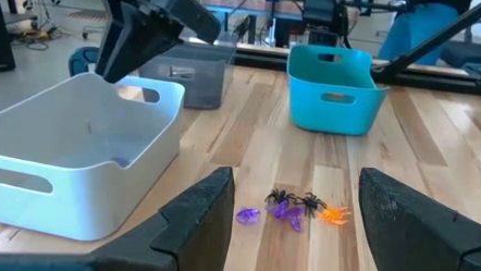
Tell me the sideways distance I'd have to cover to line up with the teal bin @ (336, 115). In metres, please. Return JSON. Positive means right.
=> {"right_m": 0.084}
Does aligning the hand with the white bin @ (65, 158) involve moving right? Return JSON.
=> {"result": false}
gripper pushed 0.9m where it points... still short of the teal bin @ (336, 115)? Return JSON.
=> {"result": false}
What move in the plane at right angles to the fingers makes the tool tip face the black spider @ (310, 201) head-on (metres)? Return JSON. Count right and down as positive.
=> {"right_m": 0.034, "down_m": 0.148}
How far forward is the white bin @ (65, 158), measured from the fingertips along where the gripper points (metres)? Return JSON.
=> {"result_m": 0.271}
